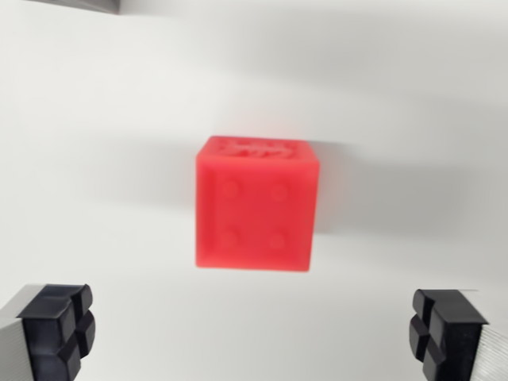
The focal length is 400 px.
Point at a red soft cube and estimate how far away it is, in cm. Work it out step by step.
Location: (256, 182)
Edge pixels: (197, 201), (315, 205)
Apparent size = sqrt((315 - 197)^2 + (205 - 201)^2) = 118 px
Actual size ≈ 5.3 cm
Depth = focal length * actual size / apparent size = 400 * 5.3 / 118 = 18.0 cm
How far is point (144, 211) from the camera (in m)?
0.23
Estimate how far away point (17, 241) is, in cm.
23.8
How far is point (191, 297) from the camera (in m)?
0.25
